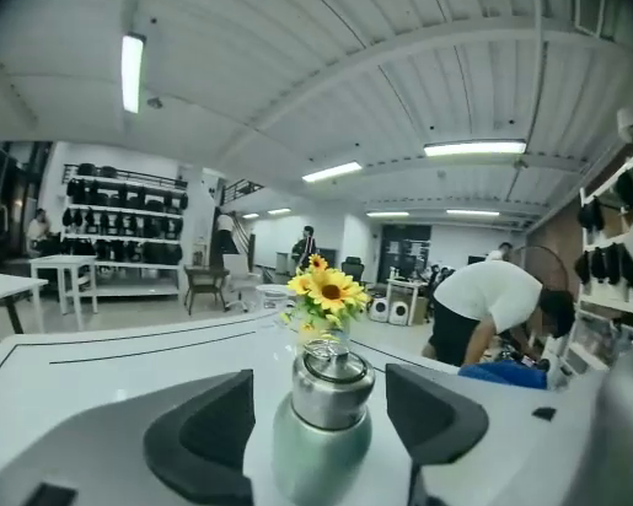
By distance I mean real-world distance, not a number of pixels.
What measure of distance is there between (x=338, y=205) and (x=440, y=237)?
9.564 ft

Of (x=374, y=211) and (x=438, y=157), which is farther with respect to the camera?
(x=374, y=211)

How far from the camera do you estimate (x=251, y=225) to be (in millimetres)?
5952

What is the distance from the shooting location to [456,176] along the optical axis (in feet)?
9.469

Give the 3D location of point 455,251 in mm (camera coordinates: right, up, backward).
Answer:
(3722, 132, -4322)

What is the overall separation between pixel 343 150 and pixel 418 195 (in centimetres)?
235.0

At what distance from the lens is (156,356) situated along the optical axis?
9.19 inches

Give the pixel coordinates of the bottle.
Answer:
(321,431)

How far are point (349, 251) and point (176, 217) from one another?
390.5cm

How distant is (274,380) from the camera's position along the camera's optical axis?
0.249m

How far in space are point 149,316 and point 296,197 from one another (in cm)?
439.7

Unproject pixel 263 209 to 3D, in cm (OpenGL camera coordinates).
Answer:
(-162.4, 136.7, -561.8)

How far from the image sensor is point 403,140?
2395 millimetres

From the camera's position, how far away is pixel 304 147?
9.946ft

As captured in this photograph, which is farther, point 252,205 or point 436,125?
point 252,205

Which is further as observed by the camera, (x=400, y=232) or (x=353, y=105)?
(x=400, y=232)

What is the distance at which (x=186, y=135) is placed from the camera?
2.584 m

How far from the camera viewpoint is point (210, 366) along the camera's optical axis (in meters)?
0.252
